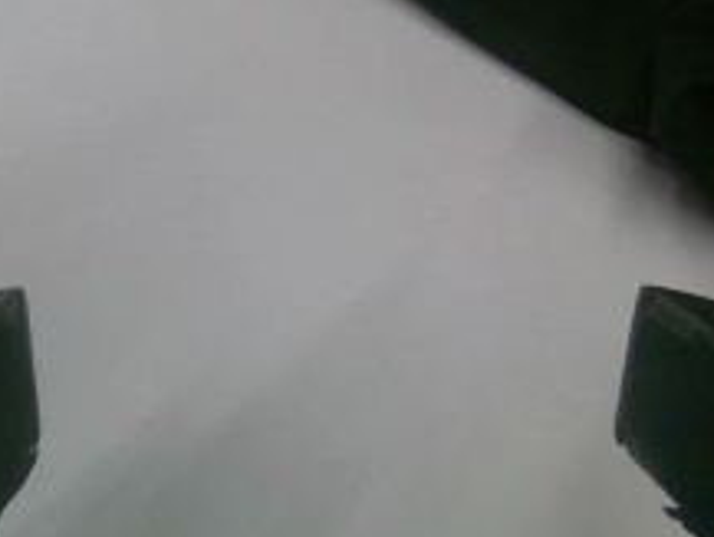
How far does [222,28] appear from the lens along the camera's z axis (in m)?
0.209

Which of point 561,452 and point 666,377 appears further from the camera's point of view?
point 561,452

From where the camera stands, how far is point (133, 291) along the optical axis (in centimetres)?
15.2

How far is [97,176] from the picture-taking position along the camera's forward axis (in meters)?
0.168

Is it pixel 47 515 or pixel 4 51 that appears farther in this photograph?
pixel 4 51

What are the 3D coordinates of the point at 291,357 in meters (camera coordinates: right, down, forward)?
(-0.015, 0.019, 0.153)

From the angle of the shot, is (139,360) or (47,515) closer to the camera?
(47,515)

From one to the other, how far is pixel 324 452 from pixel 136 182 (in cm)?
7.9

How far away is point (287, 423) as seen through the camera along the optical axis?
0.474ft

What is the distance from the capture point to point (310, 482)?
139 millimetres

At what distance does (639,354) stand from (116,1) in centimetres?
18.0

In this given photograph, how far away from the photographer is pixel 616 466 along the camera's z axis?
0.159m

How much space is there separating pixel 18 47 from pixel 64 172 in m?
0.048

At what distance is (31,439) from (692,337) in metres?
0.081

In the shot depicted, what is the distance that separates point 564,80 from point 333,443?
14.6cm

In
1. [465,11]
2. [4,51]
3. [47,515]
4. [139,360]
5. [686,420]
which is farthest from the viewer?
[465,11]

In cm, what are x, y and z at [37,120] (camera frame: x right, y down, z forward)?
(-8.1, -3.8, 17.3)

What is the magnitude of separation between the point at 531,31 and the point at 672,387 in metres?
0.177

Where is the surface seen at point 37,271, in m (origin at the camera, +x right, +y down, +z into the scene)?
(-0.070, 0.001, 0.149)

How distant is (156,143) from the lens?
0.584 feet

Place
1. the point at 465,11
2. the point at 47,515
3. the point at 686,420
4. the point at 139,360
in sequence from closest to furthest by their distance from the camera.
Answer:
the point at 686,420 < the point at 47,515 < the point at 139,360 < the point at 465,11

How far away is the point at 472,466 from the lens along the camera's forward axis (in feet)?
0.491

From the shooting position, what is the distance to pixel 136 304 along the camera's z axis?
0.151 metres
